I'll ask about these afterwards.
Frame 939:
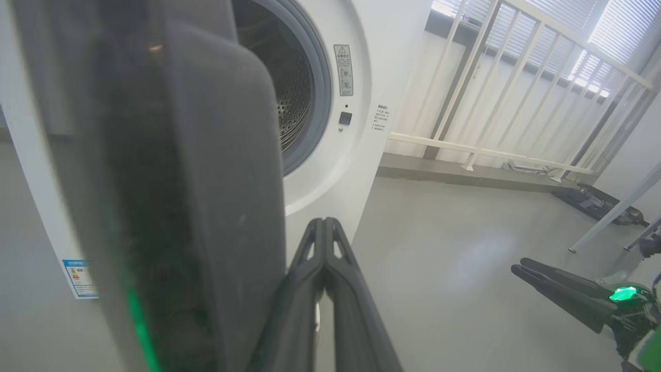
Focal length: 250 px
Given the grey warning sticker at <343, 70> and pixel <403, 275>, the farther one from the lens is pixel <403, 275>.
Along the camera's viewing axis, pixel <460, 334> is 63.8cm out.
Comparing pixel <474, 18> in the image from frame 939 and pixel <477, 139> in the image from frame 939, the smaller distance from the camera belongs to pixel <474, 18> in the image from frame 939.
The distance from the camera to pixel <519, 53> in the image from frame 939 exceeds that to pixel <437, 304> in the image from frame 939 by 60.2cm.
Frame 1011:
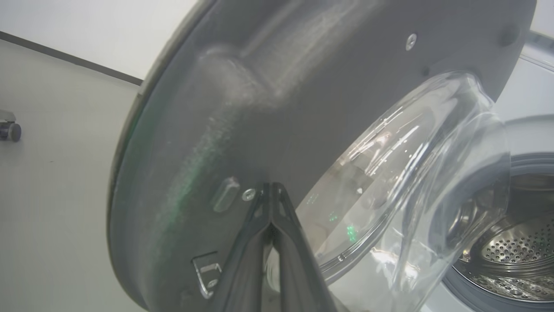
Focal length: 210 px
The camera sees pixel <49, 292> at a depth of 37.9cm.
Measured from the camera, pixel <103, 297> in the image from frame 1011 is 41.0cm away.
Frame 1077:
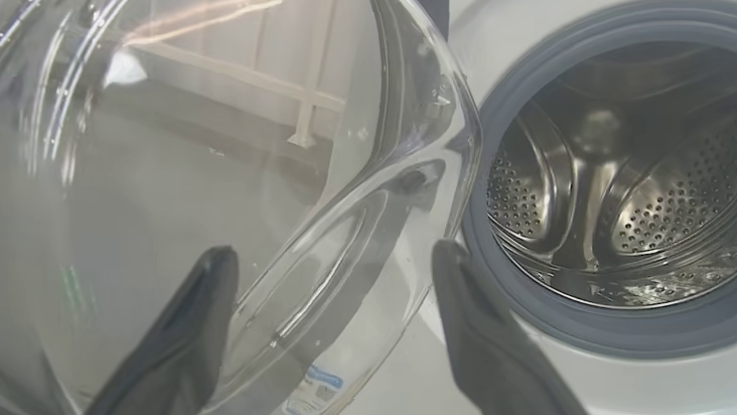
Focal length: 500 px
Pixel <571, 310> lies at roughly 52.0cm from the camera.
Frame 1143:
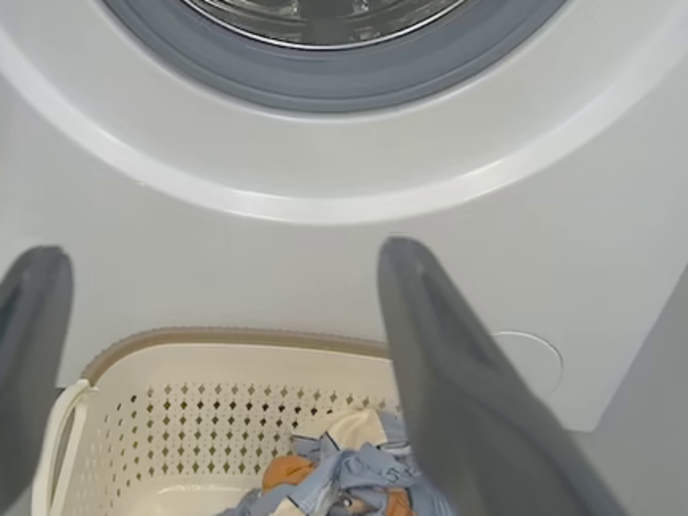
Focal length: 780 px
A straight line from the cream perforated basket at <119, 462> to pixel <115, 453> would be 1.4cm long.
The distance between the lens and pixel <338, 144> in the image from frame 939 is 49.6cm.
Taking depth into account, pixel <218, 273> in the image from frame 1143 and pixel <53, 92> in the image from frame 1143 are 17.2cm apart.
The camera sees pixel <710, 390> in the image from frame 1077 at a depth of 49.1cm.
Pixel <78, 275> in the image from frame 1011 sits 41.6cm from the camera.
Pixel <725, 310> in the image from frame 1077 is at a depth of 46.6cm.
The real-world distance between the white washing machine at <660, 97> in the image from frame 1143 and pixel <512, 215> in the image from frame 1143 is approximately 11.7cm.
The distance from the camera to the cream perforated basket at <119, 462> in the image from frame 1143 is 56.8cm.
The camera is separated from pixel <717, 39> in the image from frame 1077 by 38.1cm.
